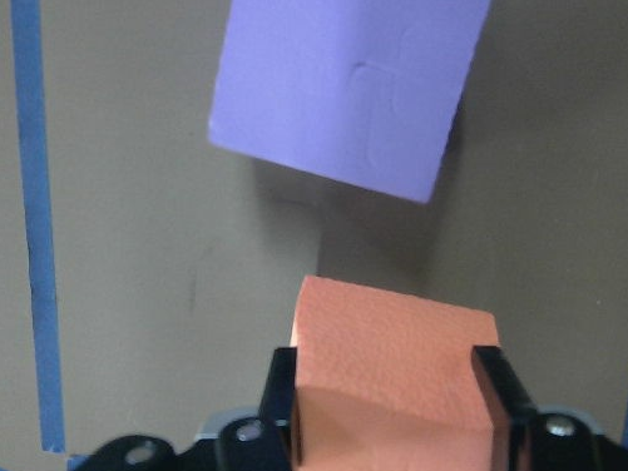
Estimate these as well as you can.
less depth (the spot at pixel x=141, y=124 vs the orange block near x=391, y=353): the orange block near x=391, y=353
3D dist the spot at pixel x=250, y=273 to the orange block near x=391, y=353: 3.5 in
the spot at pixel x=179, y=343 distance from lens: 9.2 in
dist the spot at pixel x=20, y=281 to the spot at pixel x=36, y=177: 1.7 in
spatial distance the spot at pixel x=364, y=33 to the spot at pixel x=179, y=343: 5.6 in
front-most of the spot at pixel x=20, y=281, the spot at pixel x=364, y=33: the spot at pixel x=364, y=33
